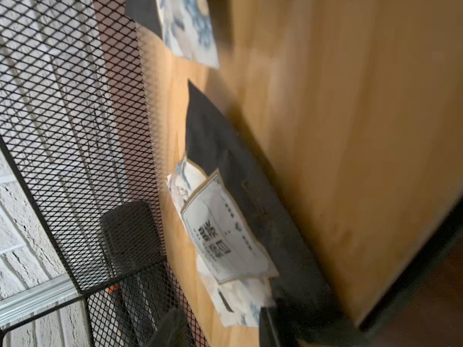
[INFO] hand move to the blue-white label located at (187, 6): Left by 1 centimetre, up by 10 centimetres, forward by 1 centimetre.
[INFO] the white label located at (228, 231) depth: 9 centimetres.
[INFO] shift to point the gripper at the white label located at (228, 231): Right by 0 centimetres, up by 3 centimetres.
